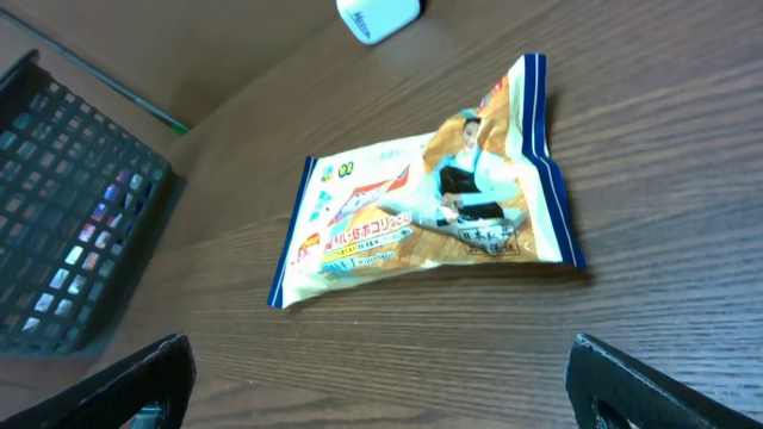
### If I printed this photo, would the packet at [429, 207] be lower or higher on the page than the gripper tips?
Higher.

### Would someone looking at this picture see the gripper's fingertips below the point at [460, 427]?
No.

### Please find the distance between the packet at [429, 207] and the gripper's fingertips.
4.5 inches.

